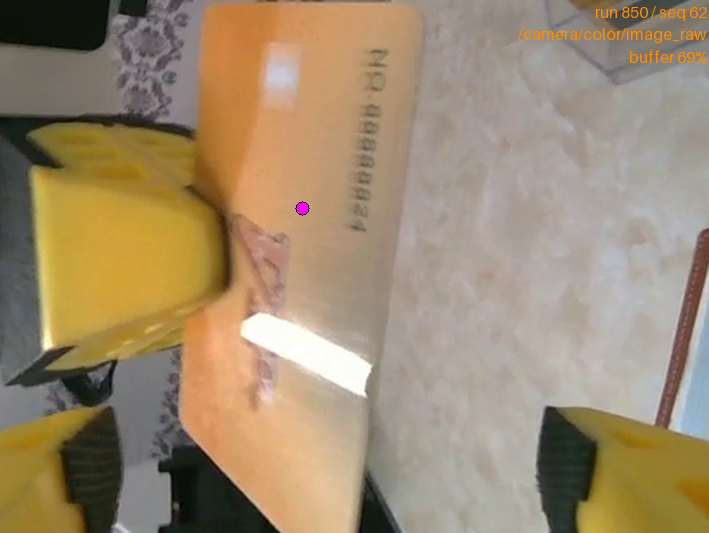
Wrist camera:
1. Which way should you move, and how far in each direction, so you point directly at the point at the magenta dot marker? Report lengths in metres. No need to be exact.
left 0.00 metres and up 0.03 metres
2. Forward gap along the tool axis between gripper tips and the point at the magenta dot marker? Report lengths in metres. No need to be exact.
around 0.02 metres
